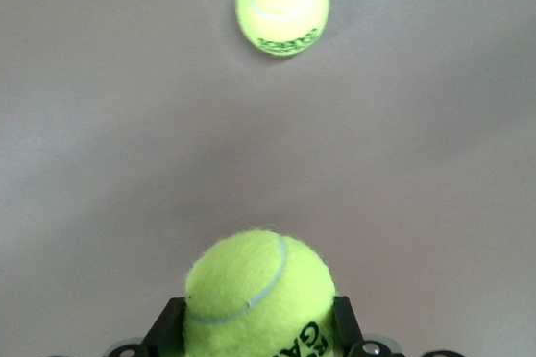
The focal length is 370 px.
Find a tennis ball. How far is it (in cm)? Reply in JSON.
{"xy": [260, 290], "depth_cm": 12.6}
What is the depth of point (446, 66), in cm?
31.9
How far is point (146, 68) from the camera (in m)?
0.314
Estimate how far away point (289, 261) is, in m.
0.136
